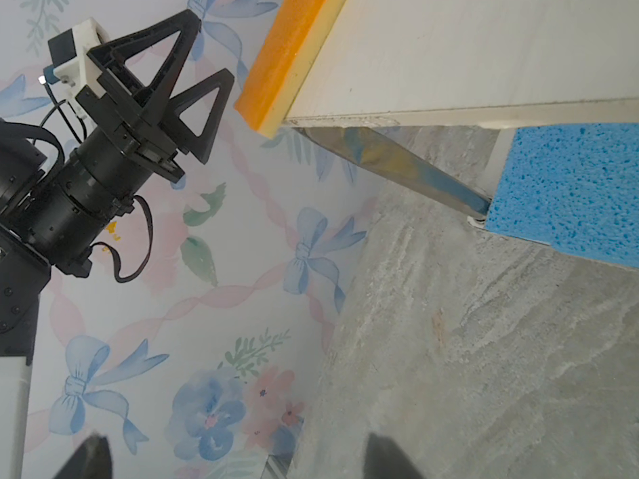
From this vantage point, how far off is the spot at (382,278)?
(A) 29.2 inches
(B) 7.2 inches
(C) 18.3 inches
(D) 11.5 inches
(A) 29.2 inches
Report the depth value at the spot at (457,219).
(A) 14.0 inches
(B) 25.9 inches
(B) 25.9 inches
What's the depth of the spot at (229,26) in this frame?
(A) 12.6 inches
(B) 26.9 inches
(B) 26.9 inches
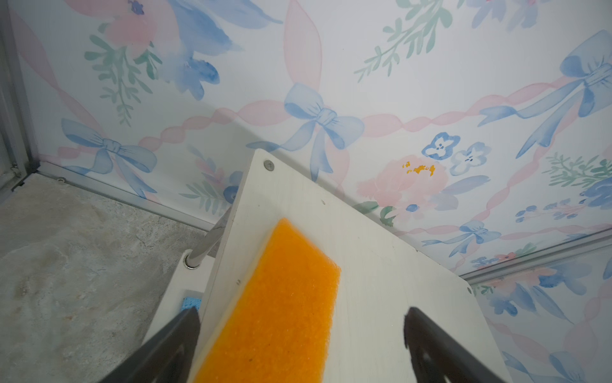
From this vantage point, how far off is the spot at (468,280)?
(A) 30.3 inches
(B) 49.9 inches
(A) 30.3 inches
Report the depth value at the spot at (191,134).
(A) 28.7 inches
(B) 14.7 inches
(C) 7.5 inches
(B) 14.7 inches
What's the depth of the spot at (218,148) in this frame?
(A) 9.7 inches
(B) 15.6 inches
(B) 15.6 inches
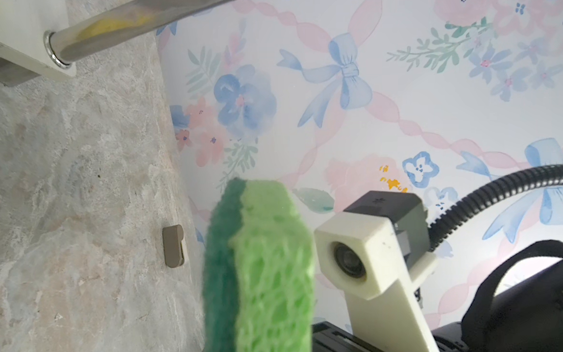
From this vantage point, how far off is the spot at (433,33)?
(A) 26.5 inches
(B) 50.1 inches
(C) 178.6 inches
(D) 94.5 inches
(A) 26.5 inches
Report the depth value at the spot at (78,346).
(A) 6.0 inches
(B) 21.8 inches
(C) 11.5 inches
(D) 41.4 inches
(C) 11.5 inches
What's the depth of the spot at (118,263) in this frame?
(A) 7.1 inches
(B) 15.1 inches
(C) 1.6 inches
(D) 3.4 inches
(B) 15.1 inches
